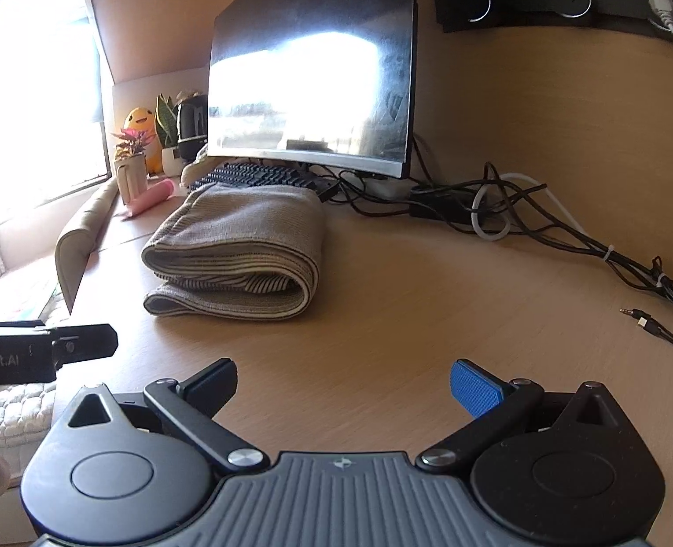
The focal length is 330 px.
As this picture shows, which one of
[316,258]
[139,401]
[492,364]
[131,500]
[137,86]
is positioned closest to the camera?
[131,500]

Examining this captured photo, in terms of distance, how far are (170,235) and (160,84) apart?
2.152 meters

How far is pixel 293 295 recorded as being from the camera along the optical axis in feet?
0.751

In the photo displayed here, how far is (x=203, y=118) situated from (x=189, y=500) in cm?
144.3

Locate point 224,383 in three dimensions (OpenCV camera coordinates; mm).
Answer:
(-40, 39, 108)

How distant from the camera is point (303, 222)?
26.7 centimetres

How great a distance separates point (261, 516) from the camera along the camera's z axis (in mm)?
39

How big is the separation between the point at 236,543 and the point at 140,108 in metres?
2.373

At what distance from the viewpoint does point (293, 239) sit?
23.6 cm

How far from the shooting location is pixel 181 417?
0.229 ft

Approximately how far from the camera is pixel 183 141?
122.0 cm

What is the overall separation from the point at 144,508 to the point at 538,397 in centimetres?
9.5

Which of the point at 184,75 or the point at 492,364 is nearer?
the point at 492,364

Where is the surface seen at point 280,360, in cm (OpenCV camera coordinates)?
(-3.2, 4.9, 17.9)

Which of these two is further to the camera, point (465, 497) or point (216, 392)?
point (216, 392)

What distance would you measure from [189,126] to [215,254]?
1268mm

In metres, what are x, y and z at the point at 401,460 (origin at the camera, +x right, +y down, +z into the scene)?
(0.012, 0.035, 0.054)

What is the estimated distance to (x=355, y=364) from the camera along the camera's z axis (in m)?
0.173

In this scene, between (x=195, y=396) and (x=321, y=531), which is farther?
(x=195, y=396)

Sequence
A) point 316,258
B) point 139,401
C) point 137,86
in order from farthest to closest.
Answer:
point 137,86
point 316,258
point 139,401

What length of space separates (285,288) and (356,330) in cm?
6.5

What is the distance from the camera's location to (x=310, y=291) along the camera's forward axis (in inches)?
8.61

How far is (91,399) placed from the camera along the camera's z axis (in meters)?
0.068
